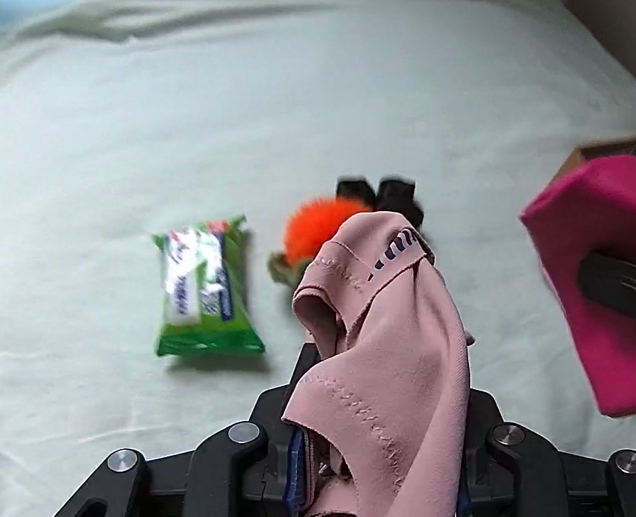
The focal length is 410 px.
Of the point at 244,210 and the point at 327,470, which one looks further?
the point at 244,210

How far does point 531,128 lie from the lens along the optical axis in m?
0.38

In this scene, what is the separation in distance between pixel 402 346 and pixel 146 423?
8.60 inches

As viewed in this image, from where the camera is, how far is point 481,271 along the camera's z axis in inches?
11.82

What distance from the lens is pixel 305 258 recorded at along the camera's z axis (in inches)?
9.83

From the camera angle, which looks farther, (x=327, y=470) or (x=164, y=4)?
(x=164, y=4)

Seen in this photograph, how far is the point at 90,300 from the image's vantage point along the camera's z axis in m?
0.27

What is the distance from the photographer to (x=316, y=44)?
0.42m

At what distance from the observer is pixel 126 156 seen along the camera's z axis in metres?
0.34

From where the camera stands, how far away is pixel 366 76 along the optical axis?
0.40 meters

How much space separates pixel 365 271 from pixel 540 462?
0.07m

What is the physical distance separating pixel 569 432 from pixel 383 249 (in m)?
0.24

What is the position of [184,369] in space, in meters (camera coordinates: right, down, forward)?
(-0.091, 0.073, 0.258)

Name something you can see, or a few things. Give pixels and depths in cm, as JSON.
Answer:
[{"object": "green wipes packet", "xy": [208, 288], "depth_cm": 25.6}, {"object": "bed", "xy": [44, 125], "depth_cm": 35.1}, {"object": "dusty-pink garment", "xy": [384, 379], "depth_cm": 8.6}]

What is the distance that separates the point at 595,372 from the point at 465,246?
0.19m

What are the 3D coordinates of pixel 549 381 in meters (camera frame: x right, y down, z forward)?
(0.169, 0.092, 0.257)

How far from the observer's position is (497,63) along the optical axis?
0.43 metres

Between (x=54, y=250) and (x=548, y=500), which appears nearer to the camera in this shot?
(x=548, y=500)
